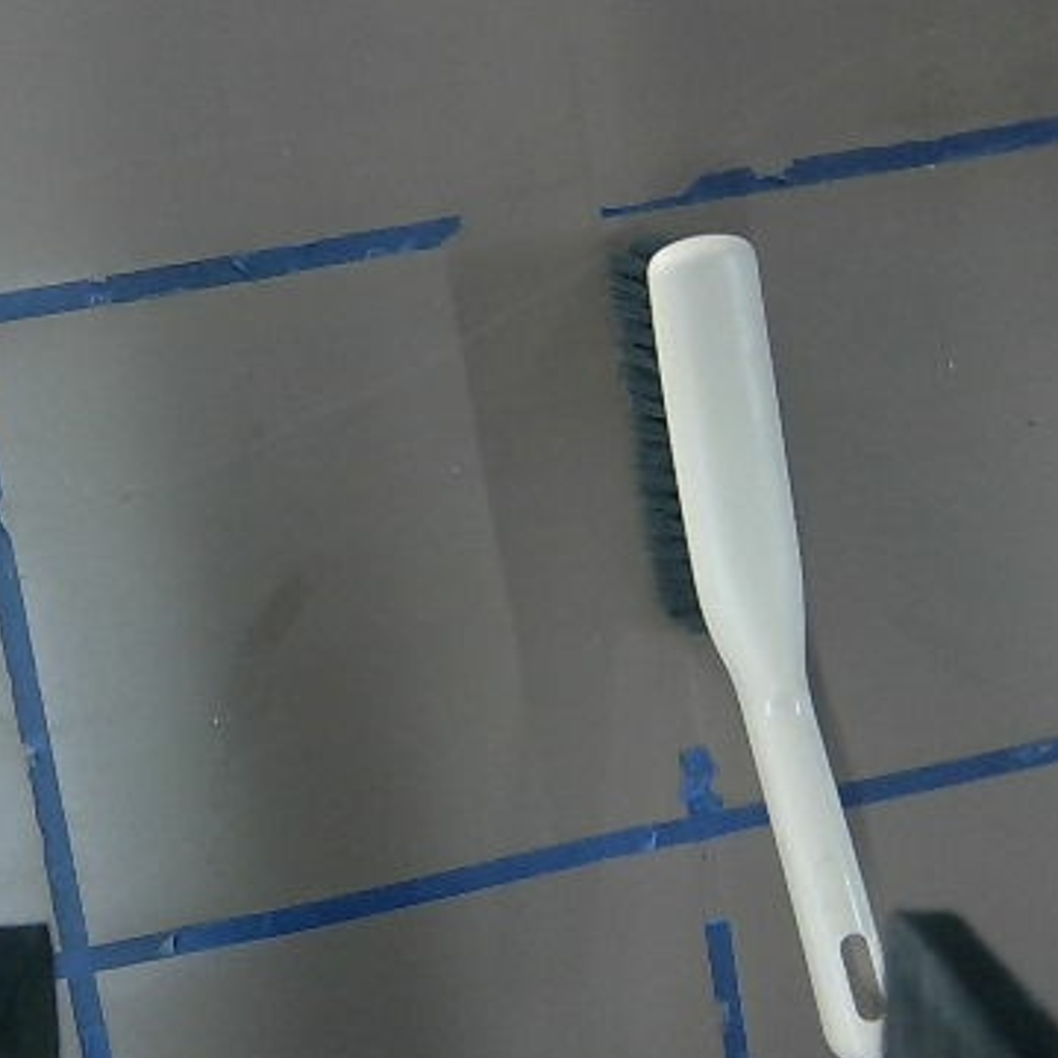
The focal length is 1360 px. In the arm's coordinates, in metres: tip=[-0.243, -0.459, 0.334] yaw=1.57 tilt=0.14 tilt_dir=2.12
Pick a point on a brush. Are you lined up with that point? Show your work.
Brush: pixel (689, 301)
Going straight down, the gripper lands at: (286, 589)
Error right in the image ≈ 0.134 m
Error up in the image ≈ 0.099 m
Image right, in the arm's axes = (cos(yaw), sin(yaw)) = (cos(1.57), sin(1.57)) = (0.001, 1.000)
Image up, in the arm's axes = (-sin(yaw), cos(yaw)) = (-1.000, 0.001)
Move = error right × image right + error up × image up = 0.134 × (0.001, 1.000) + 0.099 × (-1.000, 0.001) = (-0.099, 0.134) m
New position = tip + move = (-0.243, -0.459) + (-0.099, 0.134) = (-0.342, -0.325) m
Distance to move = √((-0.099)² + 0.134²) = 0.167 m
Lined up (within 0.02 m)? 0.167 ≥ 0.02, so no
